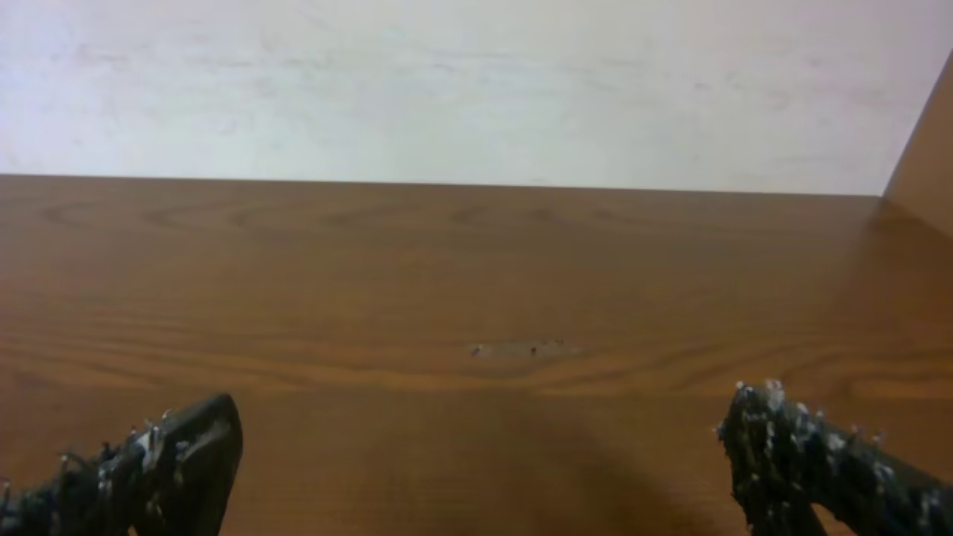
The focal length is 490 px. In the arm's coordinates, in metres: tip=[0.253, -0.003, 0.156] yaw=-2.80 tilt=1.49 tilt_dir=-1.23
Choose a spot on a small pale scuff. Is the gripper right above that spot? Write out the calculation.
Small pale scuff: at (520, 350)
Spot straight below the gripper: below the image
Error right in the image ≈ 0.035 m
Error up in the image ≈ 0.215 m
Image right, in the arm's axes = (cos(yaw), sin(yaw)) = (cos(-2.80), sin(-2.80)) = (-0.942, -0.335)
Image up, in the arm's axes = (-sin(yaw), cos(yaw)) = (0.335, -0.942)
Move = error right * image right + error up * image up = 0.035 * (-0.942, -0.335) + 0.215 * (0.335, -0.942) = (0.039, -0.214) m
Goal = tip + move = (0.253, -0.003) + (0.039, -0.214) = (0.292, -0.217) m
Length of the move = sqrt(0.039^2 + (-0.214)^2) = 0.218 m
Lined up (within 0.02 m)? 0.218 >= 0.02, so no
